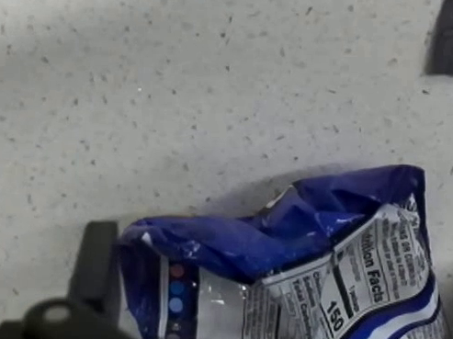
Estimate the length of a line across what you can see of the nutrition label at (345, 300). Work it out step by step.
Real span ≈ 5.7 cm
Edges: (293, 332), (426, 251)
Span in pixels = sqrt((426 - 293)^2 + (332 - 251)^2) = 156 px
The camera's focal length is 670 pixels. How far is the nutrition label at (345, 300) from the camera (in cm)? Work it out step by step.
Distance = focal length * real span / span in pixels = 670 * 5.7 / 156 = 24.5 cm
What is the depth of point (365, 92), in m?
0.255
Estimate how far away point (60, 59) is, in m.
0.241
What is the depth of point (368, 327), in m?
0.245
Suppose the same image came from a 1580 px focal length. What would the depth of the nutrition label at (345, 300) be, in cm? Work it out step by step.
Distance = focal length * real span / span in pixels = 1580 * 5.7 / 156 = 57.7 cm
